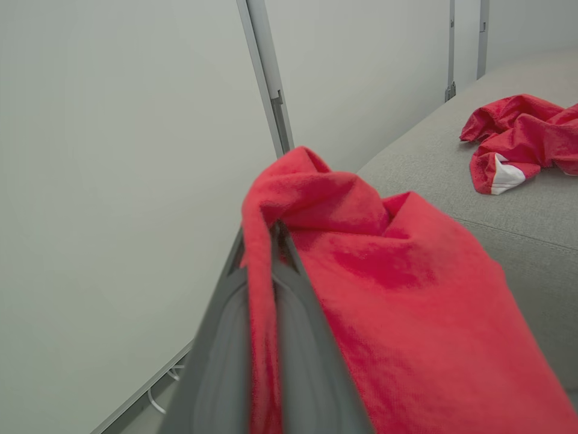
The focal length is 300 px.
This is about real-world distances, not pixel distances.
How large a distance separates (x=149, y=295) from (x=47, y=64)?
0.42m

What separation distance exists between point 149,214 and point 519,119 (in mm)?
613

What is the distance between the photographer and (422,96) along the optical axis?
4.141 ft

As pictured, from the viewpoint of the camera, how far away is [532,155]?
0.41 m

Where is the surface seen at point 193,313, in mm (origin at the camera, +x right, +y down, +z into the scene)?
(-216, 217, 659)

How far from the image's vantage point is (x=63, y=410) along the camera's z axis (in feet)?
1.62

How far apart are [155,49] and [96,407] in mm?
673

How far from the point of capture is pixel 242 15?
582 mm

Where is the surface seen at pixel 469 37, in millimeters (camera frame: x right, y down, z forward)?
(795, -791, 1293)

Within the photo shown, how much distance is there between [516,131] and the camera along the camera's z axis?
42.3cm

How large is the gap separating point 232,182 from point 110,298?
331mm

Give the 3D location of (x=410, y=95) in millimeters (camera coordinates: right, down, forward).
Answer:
(484, -484, 1183)

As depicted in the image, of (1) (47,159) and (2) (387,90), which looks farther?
(2) (387,90)

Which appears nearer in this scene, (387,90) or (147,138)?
(147,138)

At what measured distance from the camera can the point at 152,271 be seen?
565 mm

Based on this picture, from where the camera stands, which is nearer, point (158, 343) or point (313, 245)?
point (313, 245)

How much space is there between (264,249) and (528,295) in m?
0.43

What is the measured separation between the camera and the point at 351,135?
95.7cm

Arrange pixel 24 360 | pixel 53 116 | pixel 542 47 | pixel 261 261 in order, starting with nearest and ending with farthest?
pixel 261 261
pixel 53 116
pixel 24 360
pixel 542 47

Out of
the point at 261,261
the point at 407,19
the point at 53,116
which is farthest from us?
the point at 407,19

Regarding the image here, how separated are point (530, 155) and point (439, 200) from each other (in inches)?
5.05

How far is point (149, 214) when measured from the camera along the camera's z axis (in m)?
0.53

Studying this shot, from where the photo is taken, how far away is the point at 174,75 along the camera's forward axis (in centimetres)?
50.9
